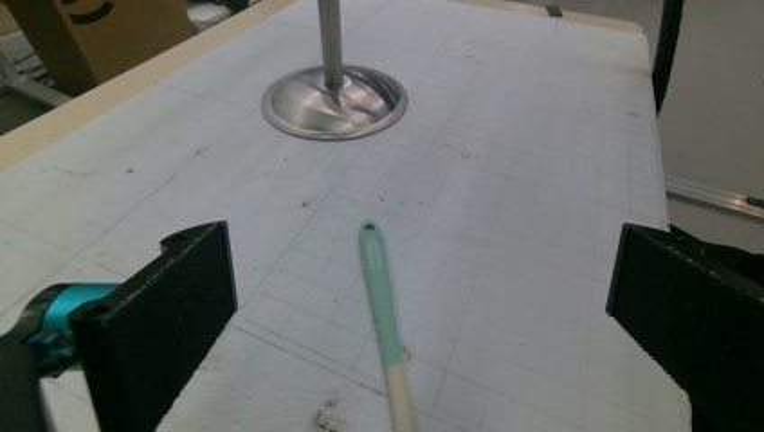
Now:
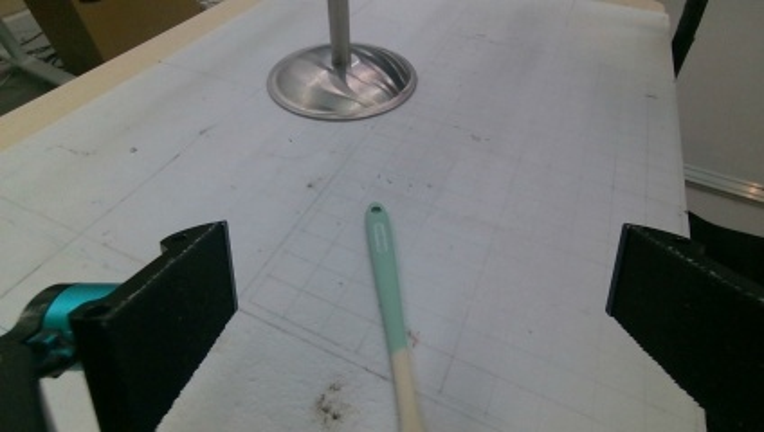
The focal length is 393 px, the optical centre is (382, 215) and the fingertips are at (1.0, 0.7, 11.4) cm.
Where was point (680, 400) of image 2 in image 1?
[666, 408]
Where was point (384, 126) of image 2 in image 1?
[376, 146]
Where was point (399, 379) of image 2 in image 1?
[395, 394]
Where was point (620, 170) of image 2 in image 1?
[604, 185]
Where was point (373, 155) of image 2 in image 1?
[366, 174]
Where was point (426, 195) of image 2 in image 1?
[418, 212]
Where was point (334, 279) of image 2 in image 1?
[329, 296]
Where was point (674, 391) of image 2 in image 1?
[661, 400]
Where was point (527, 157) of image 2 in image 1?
[515, 174]
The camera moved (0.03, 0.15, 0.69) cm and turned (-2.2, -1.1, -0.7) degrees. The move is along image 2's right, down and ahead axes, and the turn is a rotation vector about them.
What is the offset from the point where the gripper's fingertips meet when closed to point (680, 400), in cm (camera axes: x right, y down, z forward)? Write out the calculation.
In image 1: (666, 408)
Lens distortion: small
Without the rotation = (666, 408) rotated by (2.2, 1.1, 0.7) degrees = (670, 396)
Parallax in x = 670 - 680 = -10 px
Pixels from centre = 670 - 382 = 288 px
Depth = (focal length × move right - pixels from centre × move ahead) / parallax = (393 × 0.03 - 288 × 0.69) / (-10) = (11.79 - 198.72) / (-10) = -186.93 / (-10) = 18.7 cm
Right of the camera ≈ 14.4 cm
Down from the camera ≈ 8.9 cm
From the fingertips = (right, down, depth) - fingertips = (14.4, 8.9, 18.7) - (1.0, 0.7, 11.4) = (13.4, 8.2, 7.3) cm
Between the fingers? no
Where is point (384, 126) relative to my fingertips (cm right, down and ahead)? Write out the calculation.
In image 1: (376, 146)
Lens distortion: small
Without the rotation = (376, 146) rotated by (2.2, 1.1, 0.7) degrees = (384, 130)
Parallax in y = 130 - 126 = 4 px, too small to triangulate
Depth ≈ 34.1 cm
Right of the camera = (x - centre x) × depth / focal length = (384 - 382) × 34.1 / 393 = 0.2 cm
Down from the camera = (y - centre y) × depth / focal length = (126 - 215) × 34.1 / 393 = -7.7 cm
From the fingertips = (right, down, depth) - fingertips = (0.2, -7.7, 34.1) - (1.0, 0.7, 11.4) = (-0.8, -8.4, 22.7) cm
Between the fingers? no
